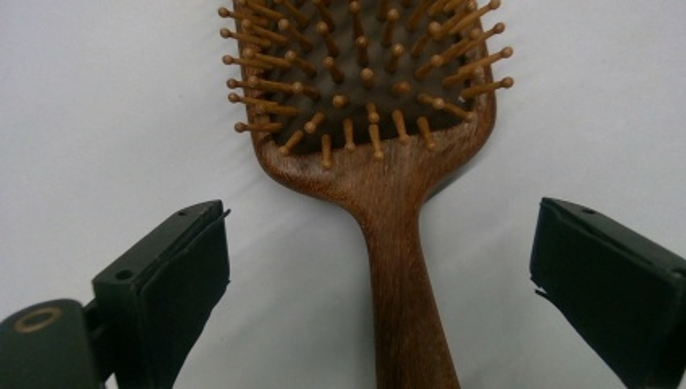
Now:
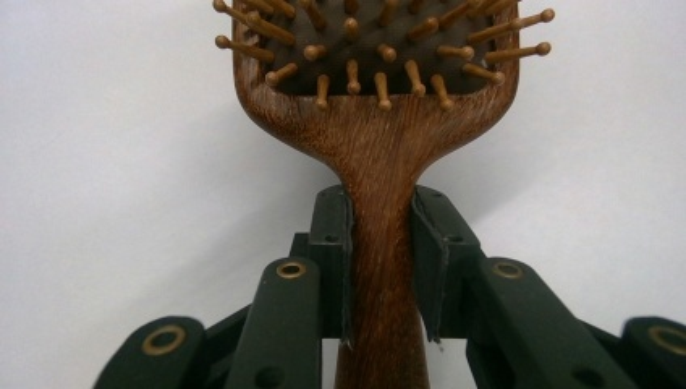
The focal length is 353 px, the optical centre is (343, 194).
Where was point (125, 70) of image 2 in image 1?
out of view
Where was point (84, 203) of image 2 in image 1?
[56, 164]
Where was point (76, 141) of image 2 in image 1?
[26, 85]
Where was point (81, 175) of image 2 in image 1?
[44, 130]
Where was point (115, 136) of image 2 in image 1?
[70, 77]
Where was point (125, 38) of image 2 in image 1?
out of view
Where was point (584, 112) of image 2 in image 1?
[664, 24]
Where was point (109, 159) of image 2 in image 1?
[69, 108]
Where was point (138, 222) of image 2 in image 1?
[118, 187]
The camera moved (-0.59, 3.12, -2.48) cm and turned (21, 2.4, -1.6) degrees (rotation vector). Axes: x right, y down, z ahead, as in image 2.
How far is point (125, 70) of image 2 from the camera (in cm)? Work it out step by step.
In image 1: out of view, so can't triangulate
Depth by eye ≈ 19.5 cm
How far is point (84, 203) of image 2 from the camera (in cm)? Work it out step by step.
In image 1: (56, 164)
Lens distortion: small
With the camera's turn undone = (56, 164) rotated by (-21, -2.4, 1.6) degrees = (19, 288)
Parallax in y = 288 - 203 = 85 px
Pixels from centre = 288 - 194 = 94 px
Depth = (focal length · move down - pixels from centre · move ahead) / parallax = (353 · 3.12 - 94 · (-2.48)) / 85 = (1101.36 - (-233.12)) / 85 = 1334.48 / 85 = 15.7 cm
